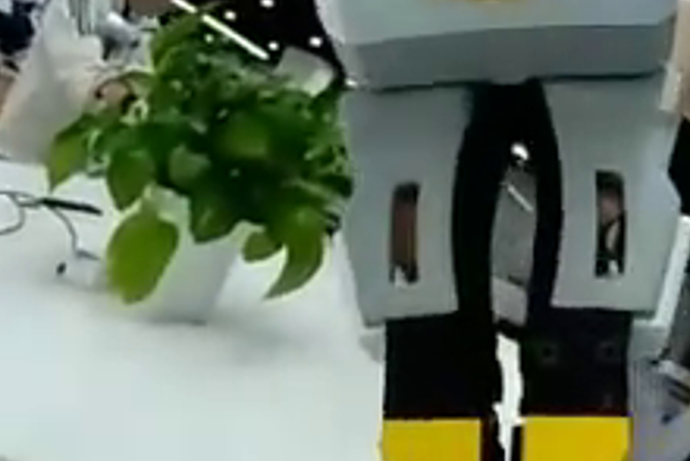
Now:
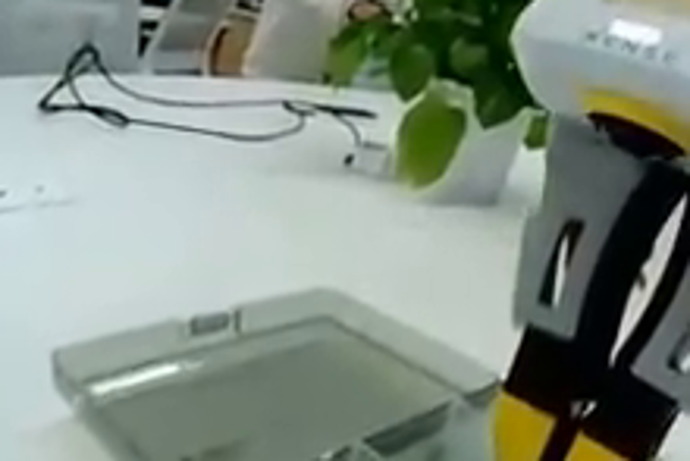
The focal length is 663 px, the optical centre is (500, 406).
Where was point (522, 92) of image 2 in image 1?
[243, 202]
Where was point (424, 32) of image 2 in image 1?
[149, 135]
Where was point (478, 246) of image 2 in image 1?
[186, 375]
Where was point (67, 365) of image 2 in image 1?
out of view
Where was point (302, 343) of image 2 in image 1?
out of view
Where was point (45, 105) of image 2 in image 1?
out of view
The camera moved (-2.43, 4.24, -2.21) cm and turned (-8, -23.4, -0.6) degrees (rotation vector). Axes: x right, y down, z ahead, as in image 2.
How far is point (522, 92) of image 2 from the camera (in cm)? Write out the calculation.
Same point in image 1: (243, 202)
Lens distortion: too large to triangulate
Depth by eye ≈ 63.6 cm
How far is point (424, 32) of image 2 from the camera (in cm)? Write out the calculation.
Same point in image 1: (149, 135)
Lens distortion: too large to triangulate
Depth by eye ≈ 59.4 cm
